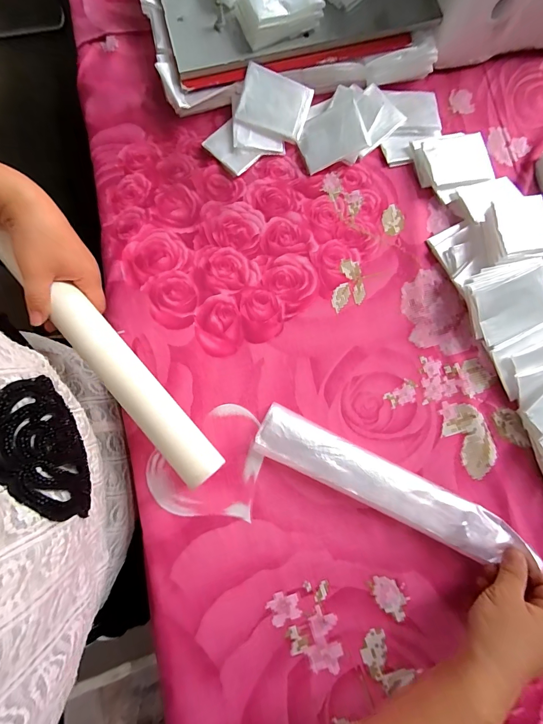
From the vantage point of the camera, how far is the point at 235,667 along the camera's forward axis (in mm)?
310

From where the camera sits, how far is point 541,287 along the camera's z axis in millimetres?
349

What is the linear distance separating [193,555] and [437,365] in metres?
0.335

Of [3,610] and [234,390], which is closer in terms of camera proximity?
[3,610]

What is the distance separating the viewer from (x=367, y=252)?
0.403m

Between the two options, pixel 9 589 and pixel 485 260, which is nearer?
pixel 9 589

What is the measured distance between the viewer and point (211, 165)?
419 mm

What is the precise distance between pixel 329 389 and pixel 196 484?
17.1 cm

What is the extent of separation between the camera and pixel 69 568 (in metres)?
0.218

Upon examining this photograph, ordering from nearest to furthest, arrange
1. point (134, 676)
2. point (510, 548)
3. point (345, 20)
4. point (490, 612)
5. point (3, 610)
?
point (3, 610) → point (490, 612) → point (510, 548) → point (345, 20) → point (134, 676)

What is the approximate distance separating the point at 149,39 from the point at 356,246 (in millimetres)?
424

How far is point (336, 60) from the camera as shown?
0.407 meters

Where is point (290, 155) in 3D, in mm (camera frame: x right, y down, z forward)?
(24, -269, 423)

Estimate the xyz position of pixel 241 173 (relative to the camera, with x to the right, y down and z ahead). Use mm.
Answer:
(-39, -241, 416)

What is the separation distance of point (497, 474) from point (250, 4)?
0.609 m

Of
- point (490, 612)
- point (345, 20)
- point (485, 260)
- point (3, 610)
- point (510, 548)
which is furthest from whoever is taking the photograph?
point (345, 20)

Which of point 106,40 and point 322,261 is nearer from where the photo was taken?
point 322,261

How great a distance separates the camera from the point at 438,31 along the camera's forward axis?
41.8 cm

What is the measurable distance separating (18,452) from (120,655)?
2.132 ft

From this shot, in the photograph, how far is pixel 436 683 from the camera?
249 millimetres

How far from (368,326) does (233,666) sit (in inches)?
14.63

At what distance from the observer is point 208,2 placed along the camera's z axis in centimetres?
42.3

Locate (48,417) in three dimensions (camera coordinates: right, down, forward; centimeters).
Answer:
(-16.1, 4.0, 23.5)
